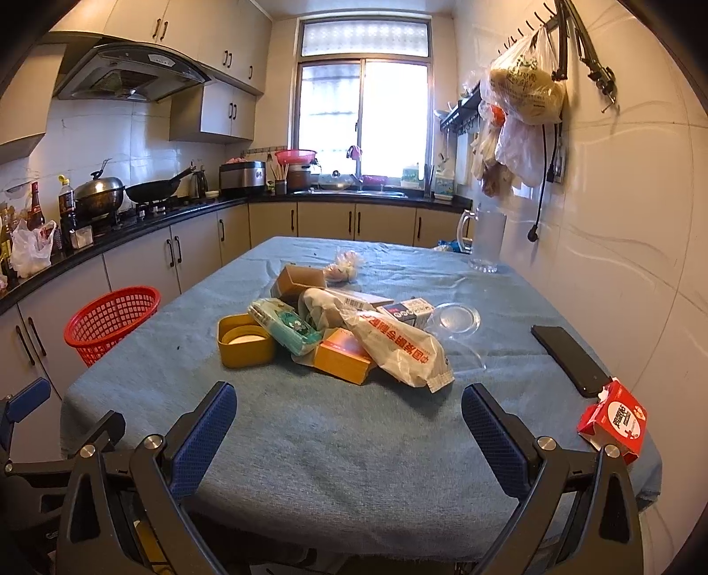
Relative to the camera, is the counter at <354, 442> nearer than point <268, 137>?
Yes
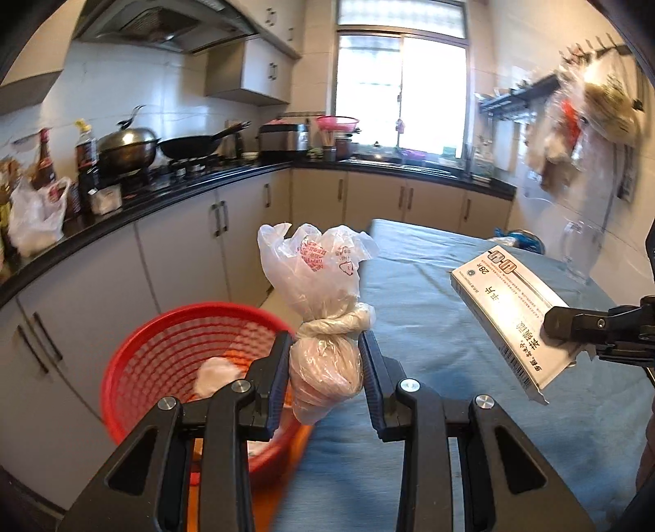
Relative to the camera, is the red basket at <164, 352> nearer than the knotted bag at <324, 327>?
No
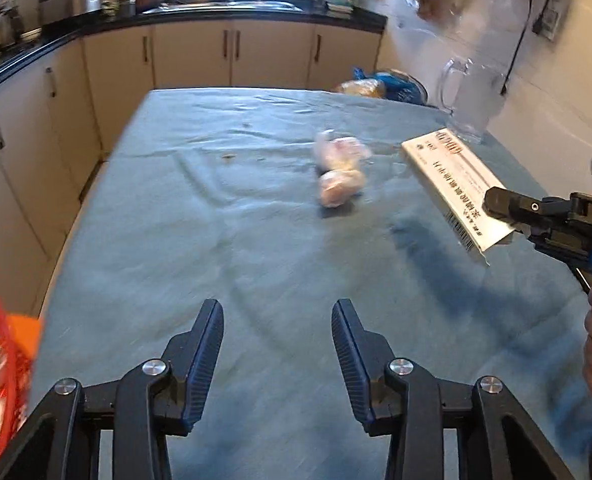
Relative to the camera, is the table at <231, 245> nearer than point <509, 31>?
Yes
